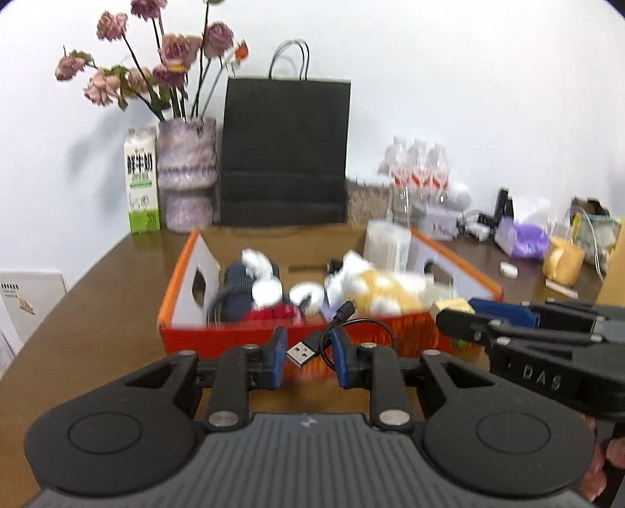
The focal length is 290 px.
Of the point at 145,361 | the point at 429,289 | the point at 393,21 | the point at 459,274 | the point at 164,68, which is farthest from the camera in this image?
the point at 393,21

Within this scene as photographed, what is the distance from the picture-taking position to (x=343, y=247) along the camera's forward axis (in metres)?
0.456

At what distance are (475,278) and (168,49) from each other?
22.83 inches

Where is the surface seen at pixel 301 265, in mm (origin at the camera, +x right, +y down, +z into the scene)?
(-14, 7, 453)

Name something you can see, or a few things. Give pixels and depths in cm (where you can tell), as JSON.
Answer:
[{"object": "vase", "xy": [186, 172], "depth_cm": 53.5}, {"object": "red box", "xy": [234, 336], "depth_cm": 20.2}, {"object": "black bag", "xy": [284, 152], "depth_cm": 56.6}, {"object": "USB cable", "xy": [303, 351]}]

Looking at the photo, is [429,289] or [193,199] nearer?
[429,289]

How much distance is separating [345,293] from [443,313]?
0.138m

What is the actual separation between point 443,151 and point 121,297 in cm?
79.4

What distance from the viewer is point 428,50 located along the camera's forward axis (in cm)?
59.3

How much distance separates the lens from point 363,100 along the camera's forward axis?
640 mm

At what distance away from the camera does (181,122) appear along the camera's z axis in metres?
0.490

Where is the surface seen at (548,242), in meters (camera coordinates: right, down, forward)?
(0.610, -0.049, 0.564)

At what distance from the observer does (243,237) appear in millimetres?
414

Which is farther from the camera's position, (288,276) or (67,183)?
(67,183)

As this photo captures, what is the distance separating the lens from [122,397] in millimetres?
57

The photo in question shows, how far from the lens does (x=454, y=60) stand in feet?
1.995

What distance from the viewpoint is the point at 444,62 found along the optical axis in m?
0.610

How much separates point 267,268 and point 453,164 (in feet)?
2.187
